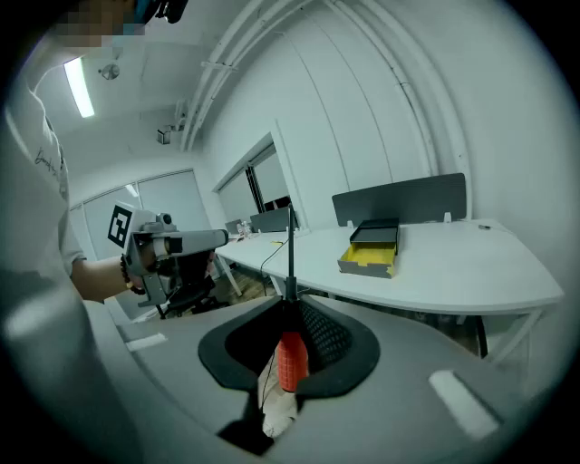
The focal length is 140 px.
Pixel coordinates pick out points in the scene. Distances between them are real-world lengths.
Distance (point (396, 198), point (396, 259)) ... 40.4 cm
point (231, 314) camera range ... 6.9 cm
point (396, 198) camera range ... 64.7 cm
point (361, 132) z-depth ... 73.2 cm
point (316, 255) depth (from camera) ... 69.6 cm
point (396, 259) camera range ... 43.9 cm
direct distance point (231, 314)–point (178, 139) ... 355.0 cm
